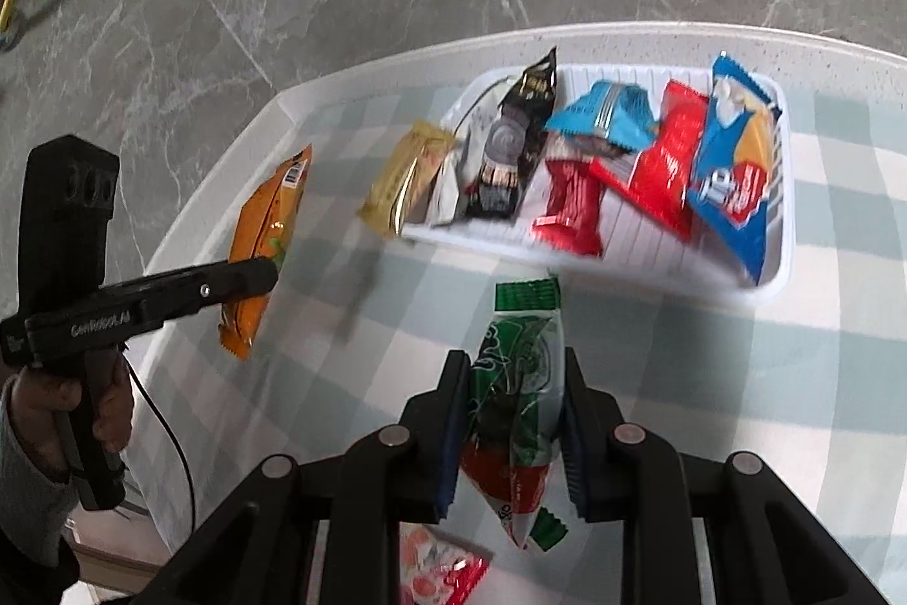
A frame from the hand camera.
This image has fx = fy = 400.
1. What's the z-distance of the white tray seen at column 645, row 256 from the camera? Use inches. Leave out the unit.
8.6
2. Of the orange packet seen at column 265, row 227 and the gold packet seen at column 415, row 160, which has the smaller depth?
orange packet
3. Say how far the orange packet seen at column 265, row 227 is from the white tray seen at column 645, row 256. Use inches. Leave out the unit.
8.8
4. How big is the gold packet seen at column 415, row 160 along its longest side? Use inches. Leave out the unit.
3.3
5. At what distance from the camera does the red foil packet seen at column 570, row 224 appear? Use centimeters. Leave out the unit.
22.2
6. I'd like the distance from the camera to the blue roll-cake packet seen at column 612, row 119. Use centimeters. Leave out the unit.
21.8
